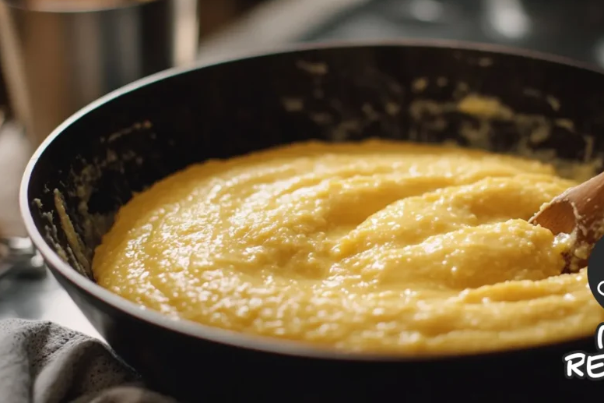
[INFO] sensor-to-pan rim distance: 39.7cm
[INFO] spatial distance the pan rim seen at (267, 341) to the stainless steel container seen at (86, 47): 32.4cm
